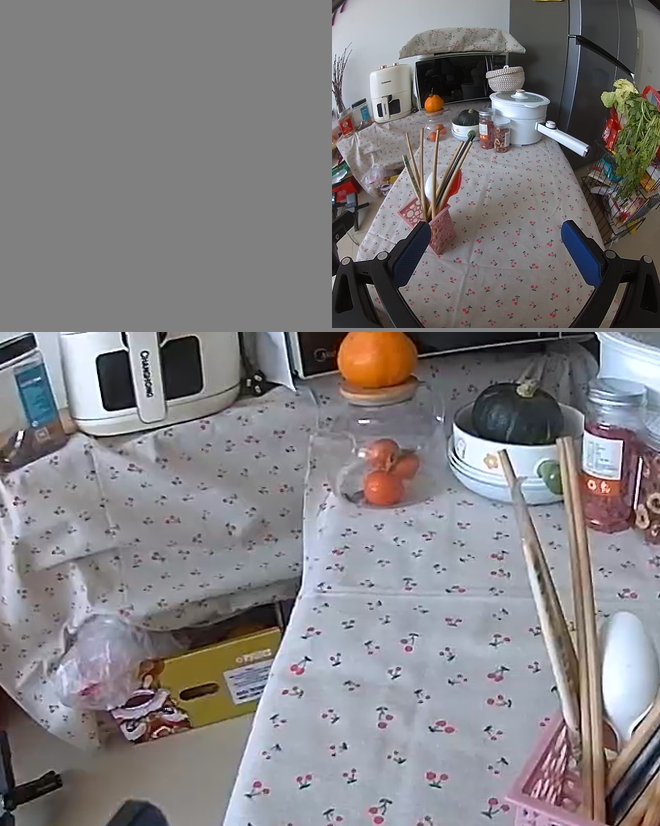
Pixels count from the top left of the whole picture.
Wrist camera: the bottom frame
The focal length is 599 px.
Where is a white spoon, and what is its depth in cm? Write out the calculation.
Pixel: (629, 664)
Endpoints: (630, 612), (632, 730)
Apparent span = √((632 − 630)² + (730 − 612)²) = 118 px
Actual span ≈ 5.5 cm
Depth = focal length × actual span ÷ apparent span = 599 × 5.5 ÷ 118 = 27.9 cm
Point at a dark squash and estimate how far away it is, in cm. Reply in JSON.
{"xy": [522, 417], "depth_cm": 58.2}
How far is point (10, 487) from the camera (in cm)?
57.7
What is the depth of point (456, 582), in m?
0.520
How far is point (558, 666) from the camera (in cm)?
25.9
